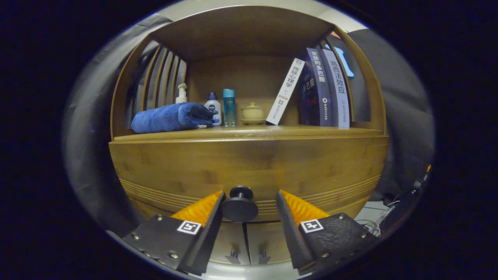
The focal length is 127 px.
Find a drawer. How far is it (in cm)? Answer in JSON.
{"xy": [249, 171], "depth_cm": 14.1}
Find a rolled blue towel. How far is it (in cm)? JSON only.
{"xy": [170, 116], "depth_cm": 19.2}
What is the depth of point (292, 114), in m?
0.47
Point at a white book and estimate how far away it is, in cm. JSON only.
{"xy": [286, 91], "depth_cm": 30.5}
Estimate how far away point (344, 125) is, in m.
0.24
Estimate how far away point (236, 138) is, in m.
0.14
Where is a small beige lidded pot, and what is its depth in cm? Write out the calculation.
Pixel: (252, 112)
Edges: (242, 114), (263, 112)
Span in the image = sqrt((263 - 242)^2 + (114 - 112)^2) = 21 px
Actual span ≈ 6.7 cm
Distance = focal length * actual span / span in the image = 127 * 6.7 / 21 = 40.5 cm
